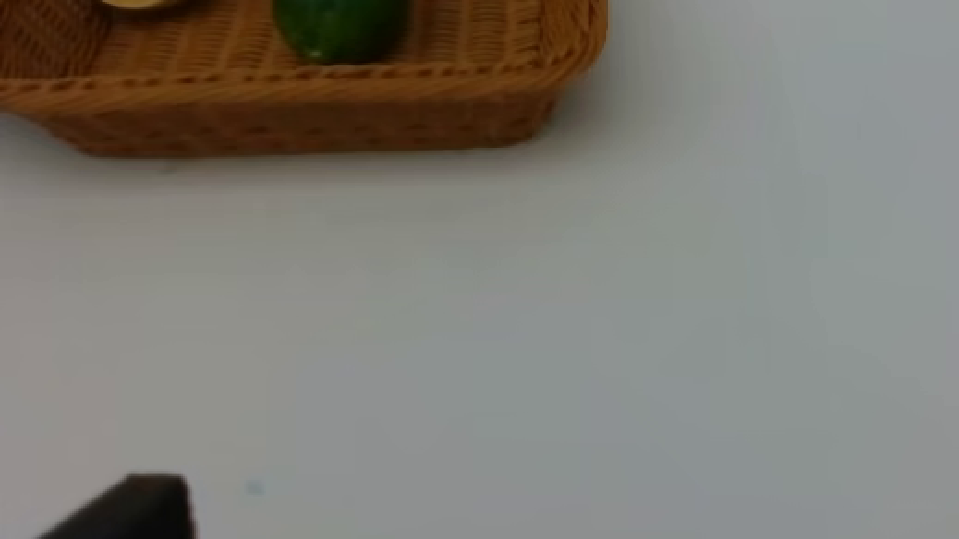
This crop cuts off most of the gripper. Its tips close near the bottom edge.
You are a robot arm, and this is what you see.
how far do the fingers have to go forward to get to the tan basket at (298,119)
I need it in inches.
about 15.6 in

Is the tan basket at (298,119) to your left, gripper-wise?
yes

